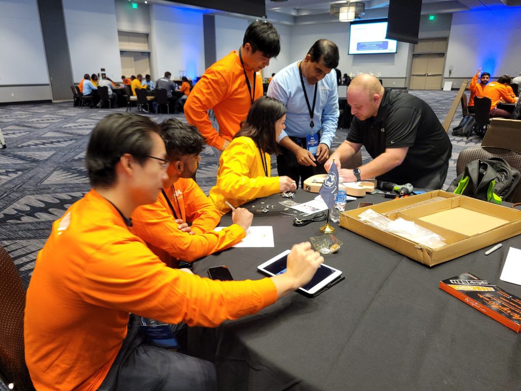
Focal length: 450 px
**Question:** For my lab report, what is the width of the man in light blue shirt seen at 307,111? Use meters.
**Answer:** 0.46 metres

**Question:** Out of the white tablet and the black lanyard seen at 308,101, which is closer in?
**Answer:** the white tablet

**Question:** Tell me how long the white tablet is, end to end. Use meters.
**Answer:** 0.25 metres

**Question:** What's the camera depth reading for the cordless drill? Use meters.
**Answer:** 2.13 metres

